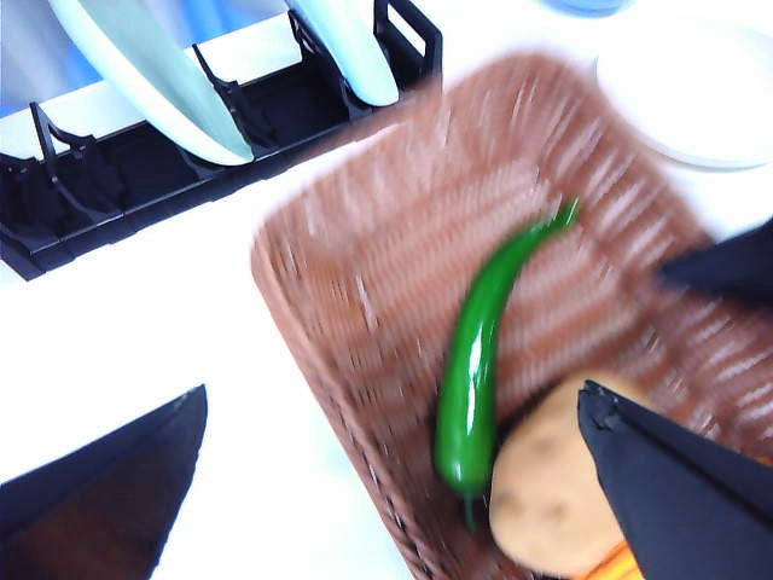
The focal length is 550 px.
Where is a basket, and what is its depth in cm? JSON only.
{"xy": [366, 262], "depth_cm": 37.0}
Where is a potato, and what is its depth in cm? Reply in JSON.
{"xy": [546, 486], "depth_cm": 8.4}
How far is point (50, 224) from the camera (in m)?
0.464
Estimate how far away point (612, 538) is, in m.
0.062
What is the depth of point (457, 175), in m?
0.389
